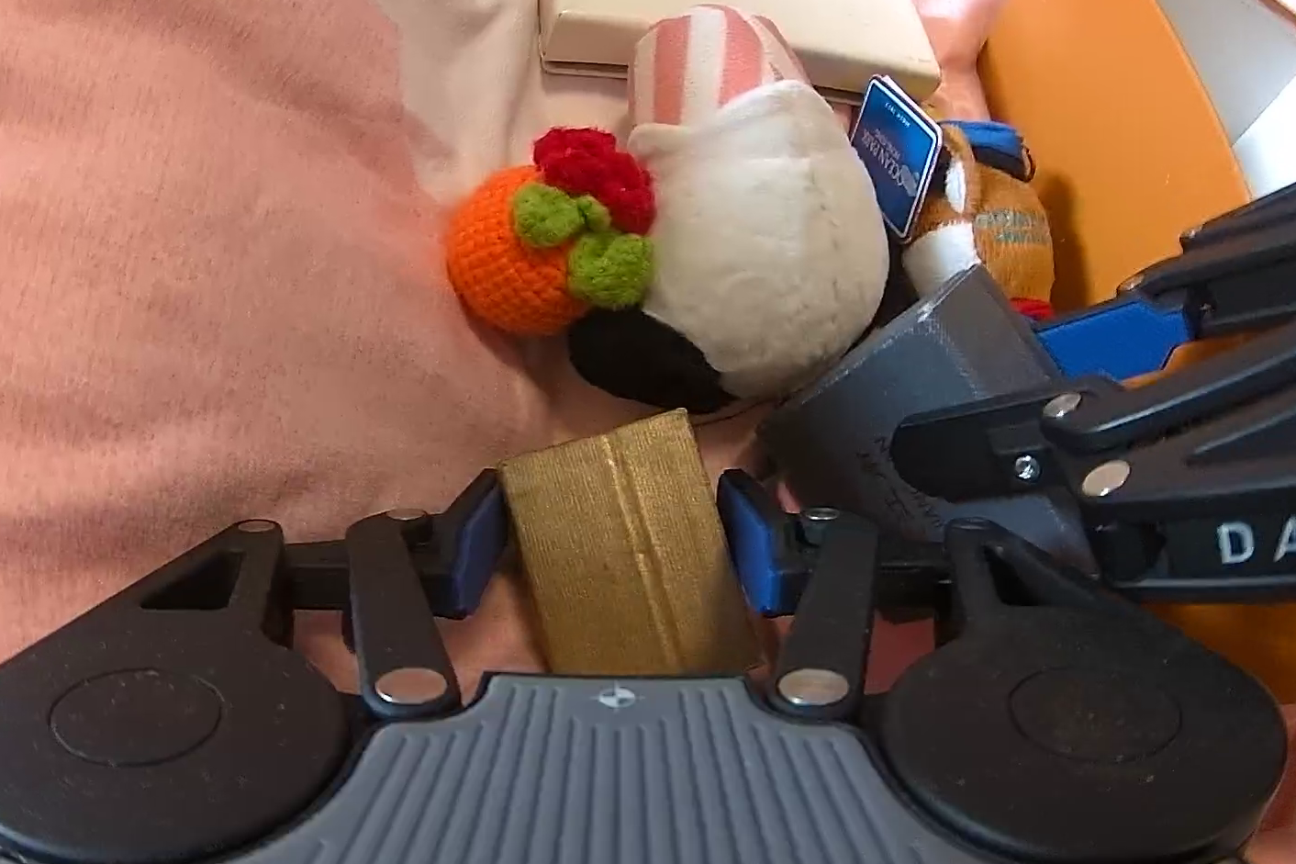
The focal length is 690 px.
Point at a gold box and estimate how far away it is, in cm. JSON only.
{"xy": [626, 537], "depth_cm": 12.8}
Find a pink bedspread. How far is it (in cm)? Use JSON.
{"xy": [152, 170], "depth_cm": 8.9}
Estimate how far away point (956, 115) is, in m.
0.248
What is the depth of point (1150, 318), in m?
0.129
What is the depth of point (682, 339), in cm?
16.9
